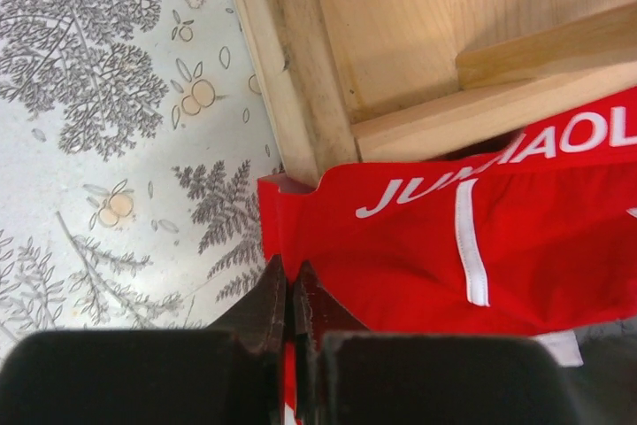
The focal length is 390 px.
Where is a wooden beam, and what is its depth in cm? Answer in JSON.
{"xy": [616, 35], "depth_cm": 11.7}
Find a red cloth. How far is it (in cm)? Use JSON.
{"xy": [535, 263], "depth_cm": 20.4}
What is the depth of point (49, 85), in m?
0.149
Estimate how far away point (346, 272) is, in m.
0.172
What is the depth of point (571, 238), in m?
0.205
